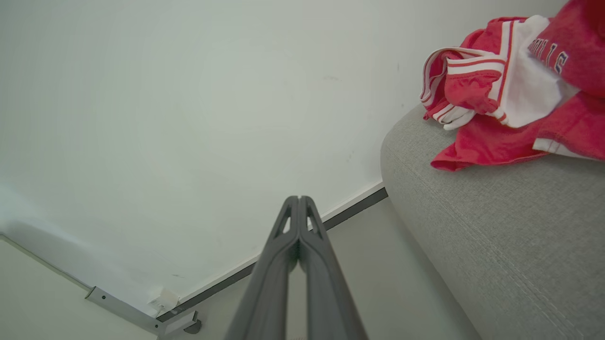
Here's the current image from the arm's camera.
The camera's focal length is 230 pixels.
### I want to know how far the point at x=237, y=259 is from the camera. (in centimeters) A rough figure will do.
91 cm.

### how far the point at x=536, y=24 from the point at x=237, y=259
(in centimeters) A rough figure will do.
96 cm.

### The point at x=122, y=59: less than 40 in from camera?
Yes.

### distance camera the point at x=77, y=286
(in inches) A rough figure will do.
29 in.

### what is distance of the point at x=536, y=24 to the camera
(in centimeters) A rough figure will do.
21 cm.

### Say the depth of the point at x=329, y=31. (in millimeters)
539 mm.

